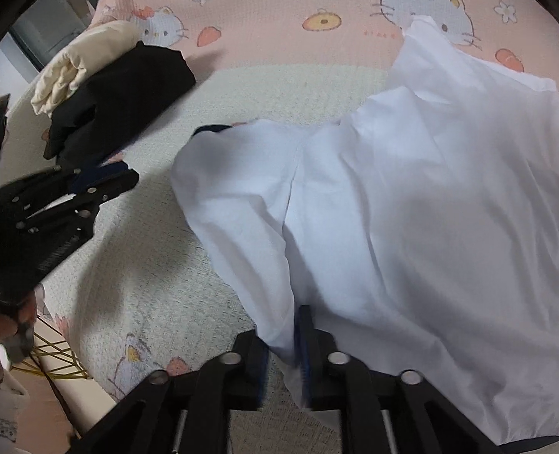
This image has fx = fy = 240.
<question>Identify the one closer to the camera: pixel [226, 379] or pixel [95, 244].</question>
<answer>Pixel [226, 379].</answer>
<question>How far does pixel [150, 342] lie from the point of view of this shot?</question>
<answer>About 0.144 m.</answer>
<question>How far does the camera sit from pixel [182, 285]?</question>
<answer>About 0.157 m.</answer>
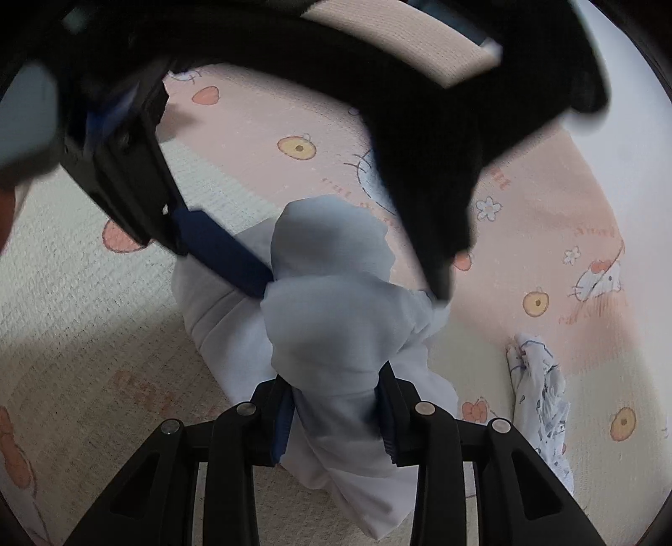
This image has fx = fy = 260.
<question>Identify the one closer to the camera: pixel [142, 408] or pixel [358, 147].</question>
<answer>Pixel [142, 408].</answer>
<question>How far does pixel [371, 436] lie from the point of view of this shot?</question>
<answer>About 0.094 m.</answer>
<question>How far does the camera sit from pixel [227, 93]?</question>
<answer>About 0.379 m.</answer>
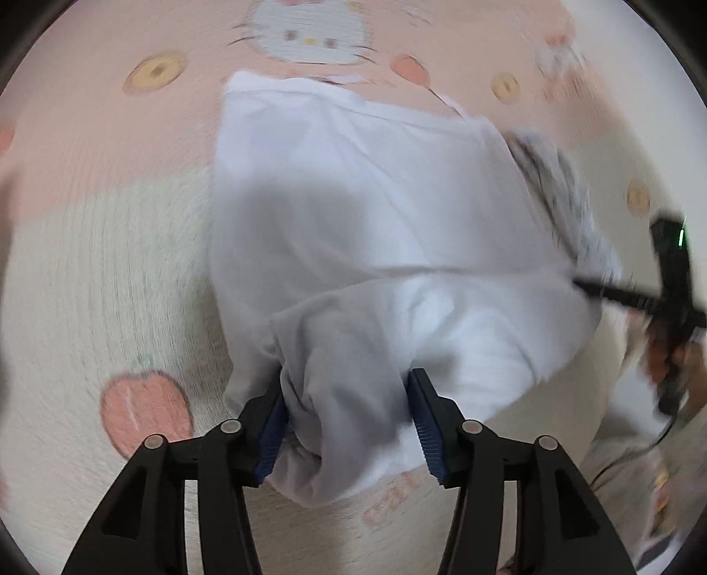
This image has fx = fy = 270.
<question>Identify the one closer to the camera: pixel [422, 305] or pixel [307, 332].</question>
<answer>Pixel [307, 332].</answer>
<question>How far does pixel [382, 159] lie from the point of view of this shot?</question>
<answer>About 0.183 m.</answer>
<question>How far does the camera sit from pixel [172, 316]?</question>
<answer>About 0.117 m.</answer>
